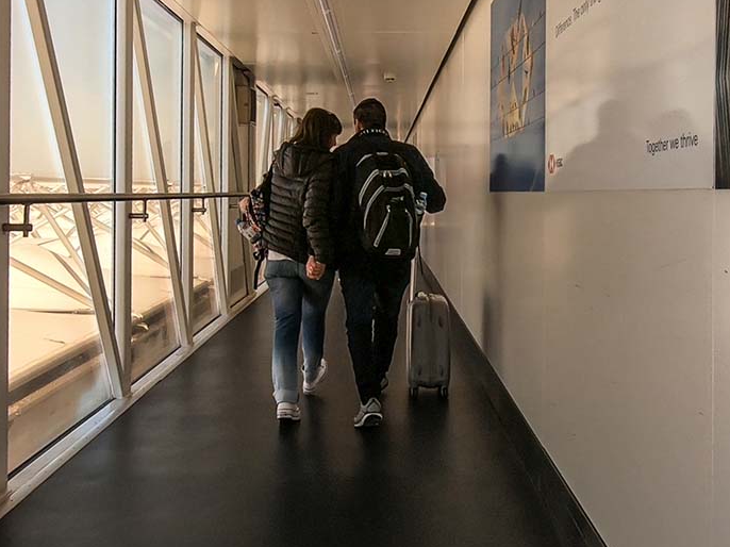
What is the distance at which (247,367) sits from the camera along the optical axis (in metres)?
6.39

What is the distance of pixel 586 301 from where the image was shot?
306 cm

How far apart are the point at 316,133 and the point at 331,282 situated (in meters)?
0.79

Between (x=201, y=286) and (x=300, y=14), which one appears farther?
(x=201, y=286)

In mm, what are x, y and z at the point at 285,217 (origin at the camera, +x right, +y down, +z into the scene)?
(-395, -277, 4680)

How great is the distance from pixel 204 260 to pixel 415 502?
19.0 feet

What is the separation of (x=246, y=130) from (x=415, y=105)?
14.4 ft

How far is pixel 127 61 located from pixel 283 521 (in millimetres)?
3471

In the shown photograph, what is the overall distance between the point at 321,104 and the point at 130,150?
9218 mm

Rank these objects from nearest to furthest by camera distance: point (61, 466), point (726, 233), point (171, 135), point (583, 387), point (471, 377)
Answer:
point (726, 233), point (583, 387), point (61, 466), point (471, 377), point (171, 135)

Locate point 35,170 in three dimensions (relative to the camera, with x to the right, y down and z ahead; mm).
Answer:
(-1539, -481, 4339)

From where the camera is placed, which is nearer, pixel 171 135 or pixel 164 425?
pixel 164 425

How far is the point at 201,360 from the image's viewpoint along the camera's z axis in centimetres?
672

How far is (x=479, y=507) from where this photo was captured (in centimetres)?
351

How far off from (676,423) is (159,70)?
19.5 feet

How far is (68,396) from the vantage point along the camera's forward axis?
4.71m

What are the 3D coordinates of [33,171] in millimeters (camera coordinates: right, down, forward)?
(-1539, -473, 4311)

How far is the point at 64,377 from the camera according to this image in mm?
4707

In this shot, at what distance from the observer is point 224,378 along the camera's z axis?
5985 mm

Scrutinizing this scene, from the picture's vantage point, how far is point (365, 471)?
12.8ft

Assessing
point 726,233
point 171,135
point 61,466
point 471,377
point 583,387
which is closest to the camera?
point 726,233

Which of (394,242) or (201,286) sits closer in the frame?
(394,242)

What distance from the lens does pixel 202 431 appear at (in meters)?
4.55
